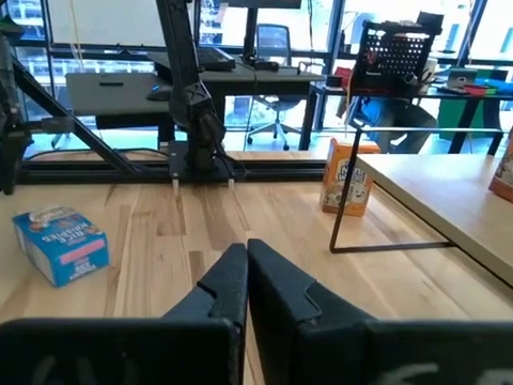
If the image is split into two equal columns numbered 0 and 1 from the left, which holds the orange box at pixel (341, 149), column 1 or column 0?
=> column 1
For a narrow frame that holds only half the photo, left or right, which half should go in so the part of the orange box at pixel (341, 149) is included?
=> right
